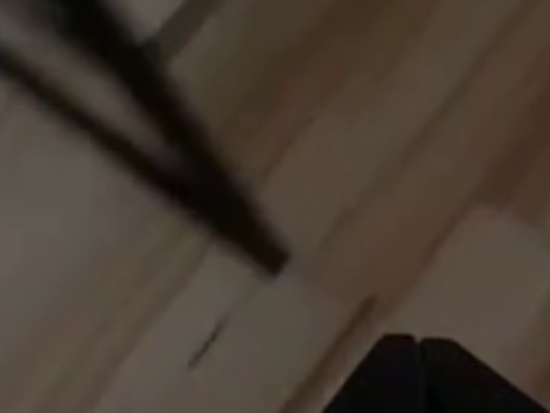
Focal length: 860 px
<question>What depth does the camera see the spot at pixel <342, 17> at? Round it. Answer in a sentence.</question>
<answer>The camera sees the spot at pixel <342, 17> at a depth of 35 cm.</answer>
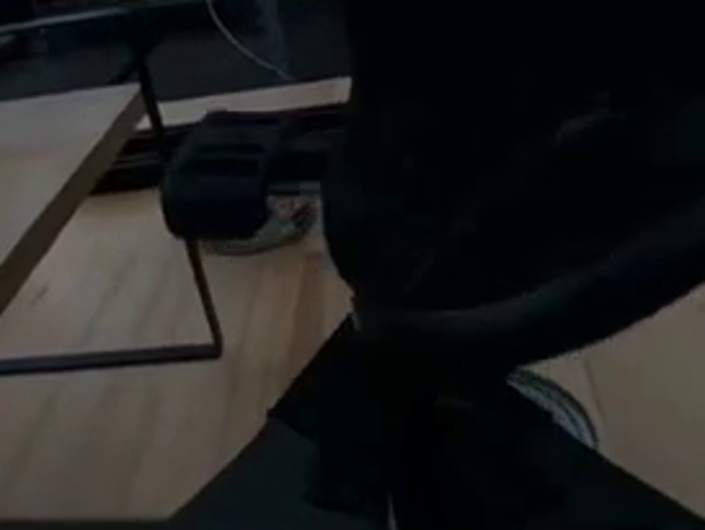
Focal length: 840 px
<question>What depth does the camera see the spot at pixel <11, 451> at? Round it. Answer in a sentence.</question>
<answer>The camera sees the spot at pixel <11, 451> at a depth of 39 cm.</answer>
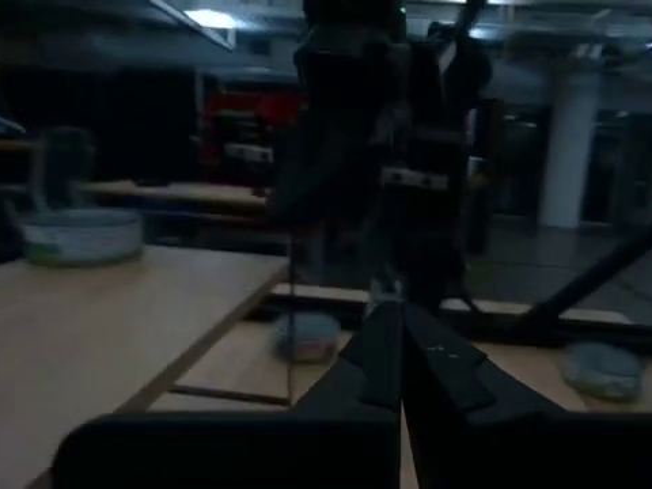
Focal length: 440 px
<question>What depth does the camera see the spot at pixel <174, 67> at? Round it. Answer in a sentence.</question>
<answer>The camera sees the spot at pixel <174, 67> at a depth of 394 cm.</answer>
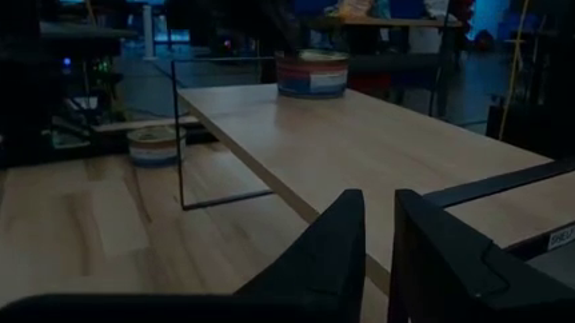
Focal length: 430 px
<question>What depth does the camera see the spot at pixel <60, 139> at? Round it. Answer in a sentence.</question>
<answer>The camera sees the spot at pixel <60, 139> at a depth of 72 cm.</answer>
